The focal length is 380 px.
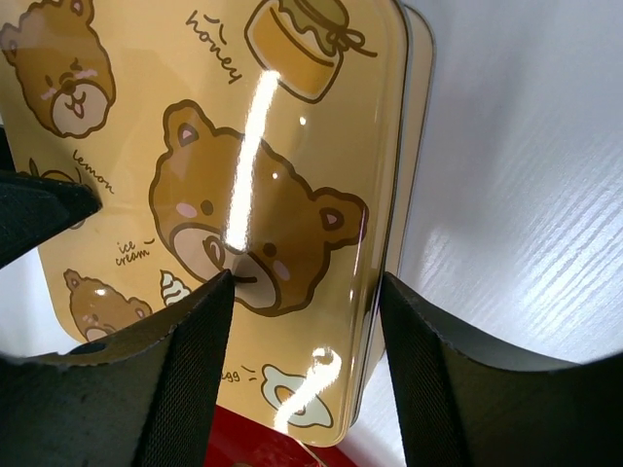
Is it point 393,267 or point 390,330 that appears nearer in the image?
point 390,330

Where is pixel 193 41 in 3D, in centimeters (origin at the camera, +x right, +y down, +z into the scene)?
(-3.7, -5.9, 11.6)

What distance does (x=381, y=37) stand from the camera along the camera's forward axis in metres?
0.097

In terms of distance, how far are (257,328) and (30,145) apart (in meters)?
0.137

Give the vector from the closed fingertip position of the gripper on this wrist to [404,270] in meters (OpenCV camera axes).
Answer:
(0.047, 0.000, 0.034)

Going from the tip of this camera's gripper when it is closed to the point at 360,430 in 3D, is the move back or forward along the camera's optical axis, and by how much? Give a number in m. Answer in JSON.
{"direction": "forward", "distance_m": 0.087}

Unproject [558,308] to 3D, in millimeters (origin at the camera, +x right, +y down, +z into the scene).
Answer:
(103, 32, 158)

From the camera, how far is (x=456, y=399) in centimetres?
6.9

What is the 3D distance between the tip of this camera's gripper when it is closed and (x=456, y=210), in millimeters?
71

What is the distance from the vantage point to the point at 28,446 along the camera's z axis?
0.047 meters

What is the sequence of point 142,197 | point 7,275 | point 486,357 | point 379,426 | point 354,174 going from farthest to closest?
point 7,275, point 379,426, point 142,197, point 354,174, point 486,357

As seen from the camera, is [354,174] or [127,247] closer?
[354,174]

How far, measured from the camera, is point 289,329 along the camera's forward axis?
13.7 cm

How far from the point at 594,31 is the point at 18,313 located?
521mm

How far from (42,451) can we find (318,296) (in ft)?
0.289

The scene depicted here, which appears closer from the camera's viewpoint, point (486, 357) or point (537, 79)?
point (486, 357)

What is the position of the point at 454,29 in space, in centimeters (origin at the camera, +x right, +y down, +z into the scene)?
(5.2, -7.5, 13.9)

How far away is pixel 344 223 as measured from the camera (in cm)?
11.9

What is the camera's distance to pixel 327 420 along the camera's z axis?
0.145 meters

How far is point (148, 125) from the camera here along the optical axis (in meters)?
0.138

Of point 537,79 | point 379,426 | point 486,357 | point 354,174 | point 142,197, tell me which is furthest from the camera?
point 379,426

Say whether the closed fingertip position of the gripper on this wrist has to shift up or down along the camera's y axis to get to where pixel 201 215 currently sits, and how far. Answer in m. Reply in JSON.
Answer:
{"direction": "up", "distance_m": 0.025}

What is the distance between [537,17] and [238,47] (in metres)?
0.101

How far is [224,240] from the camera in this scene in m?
0.142

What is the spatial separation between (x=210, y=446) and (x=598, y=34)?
1.191 ft

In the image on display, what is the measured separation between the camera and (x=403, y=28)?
9.8cm

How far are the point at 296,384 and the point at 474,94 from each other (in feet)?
0.424
